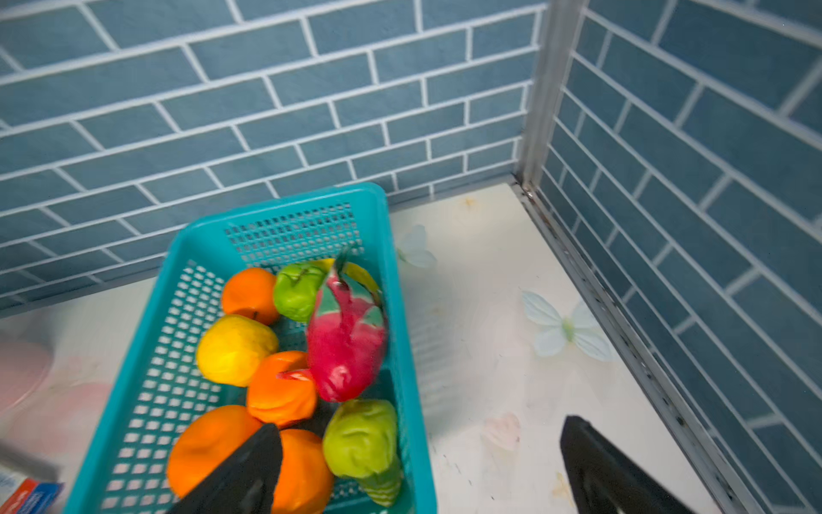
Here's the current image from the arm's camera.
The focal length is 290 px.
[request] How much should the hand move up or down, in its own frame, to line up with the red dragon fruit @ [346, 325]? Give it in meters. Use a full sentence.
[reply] For the arm to point straight at the red dragon fruit @ [346, 325], its up/down shift in the gripper's own frame is 0.085 m down.
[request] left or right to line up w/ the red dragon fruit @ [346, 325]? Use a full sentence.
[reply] Compared with the jaws, the red dragon fruit @ [346, 325] is off to the left.
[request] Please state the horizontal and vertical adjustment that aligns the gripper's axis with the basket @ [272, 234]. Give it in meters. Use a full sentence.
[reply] The sideways and vertical offset from the gripper's axis to the basket @ [272, 234] is 0.194 m left and 0.050 m down.
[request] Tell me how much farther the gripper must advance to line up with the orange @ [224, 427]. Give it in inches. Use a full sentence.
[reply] The along-axis distance from the fingertips to the orange @ [224, 427] works out to 4.7 in.
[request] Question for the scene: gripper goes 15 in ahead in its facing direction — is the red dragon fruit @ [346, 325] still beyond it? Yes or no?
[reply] no
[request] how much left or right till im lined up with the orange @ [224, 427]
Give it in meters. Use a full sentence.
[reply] To be in line with the orange @ [224, 427], the fingertips should slide 0.180 m left.
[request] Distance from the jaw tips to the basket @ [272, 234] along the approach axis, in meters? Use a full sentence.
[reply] The gripper's remaining advance to be level with the basket @ [272, 234] is 0.313 m.
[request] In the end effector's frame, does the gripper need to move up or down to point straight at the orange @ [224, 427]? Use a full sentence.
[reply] For pointing at the orange @ [224, 427], the required vertical shift in gripper coordinates is down.
